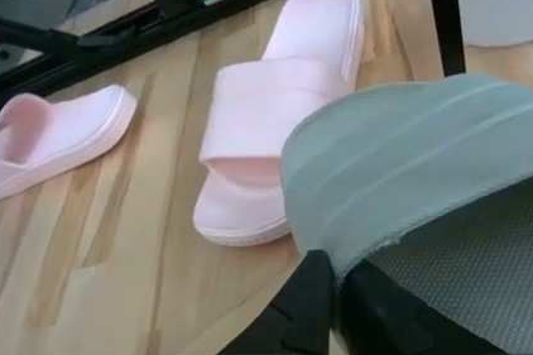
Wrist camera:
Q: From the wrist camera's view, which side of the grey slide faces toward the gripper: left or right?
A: left
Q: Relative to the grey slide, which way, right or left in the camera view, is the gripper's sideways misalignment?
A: left
